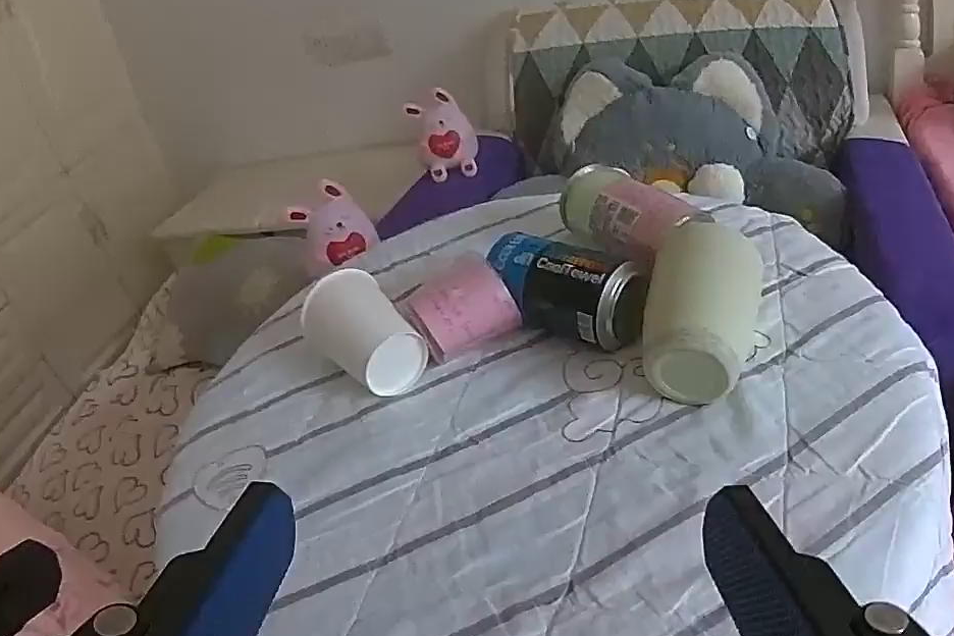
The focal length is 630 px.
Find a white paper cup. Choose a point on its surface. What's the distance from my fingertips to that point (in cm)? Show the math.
Where the fingertips would meet: pixel (501, 503), depth ≈ 12.9 cm
White paper cup: pixel (352, 318), depth ≈ 44.7 cm
Ahead = object depth − fingertip depth = 44.7 − 12.9 = 31.8 cm
Right of the fingertips ≈ -10.5 cm
Down from the fingertips ≈ -4.4 cm
Straight-line distance = √(ahead² + right² + down²) = √(31.8² + (-10.5)² + (-4.4)²) = 33.8 cm
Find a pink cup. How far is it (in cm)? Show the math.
Position in the image: (465, 305)
Edges: (424, 335), (504, 284)
Size in the image = √((504 − 424)² + (335 − 284)²) = 95 px
True size ≈ 6.8 cm
Depth = focal length × true size ÷ size in the image = 630 × 6.8 ÷ 95 = 45.1 cm
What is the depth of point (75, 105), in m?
1.64
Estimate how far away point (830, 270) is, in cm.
45.2
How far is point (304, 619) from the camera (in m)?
0.32
